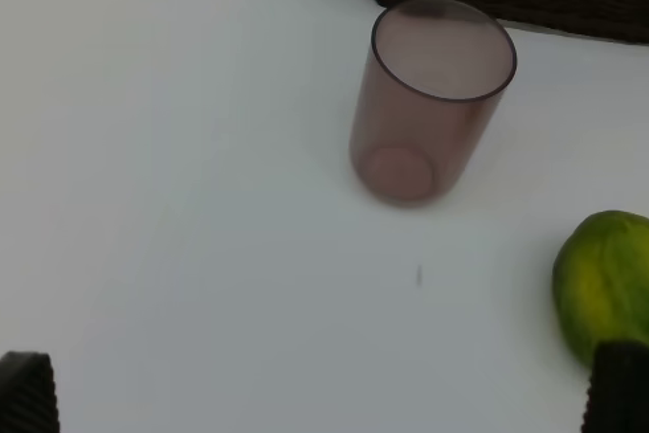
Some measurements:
Operator: Answer left or right: which side of the hand is the green fruit at (623,274) on in the photo?
Robot: right
Operator: To close up the space between the gripper and the mauve cup, which way should the gripper move sideways?
Robot: right
Operator: Determine whether the mauve cup is down or up from the green fruit at (623,274) in the image.
Robot: up
Operator: In the direction the gripper is pointing, would moving 570 mm leave the fingertips short of the mauve cup? Yes or no?
Robot: No
